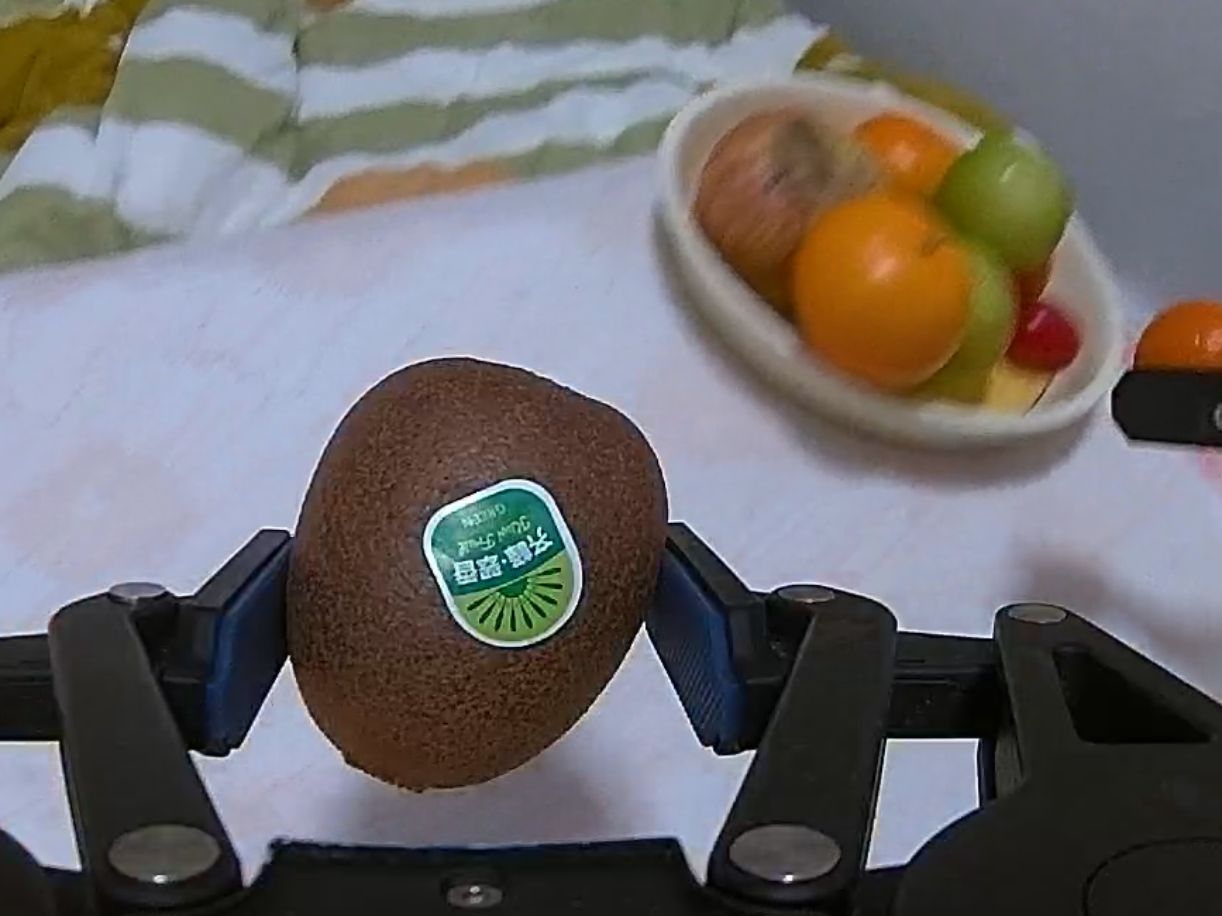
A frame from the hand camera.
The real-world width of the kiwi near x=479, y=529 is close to 0.047 metres.
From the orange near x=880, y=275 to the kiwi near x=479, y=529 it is 0.203 metres.
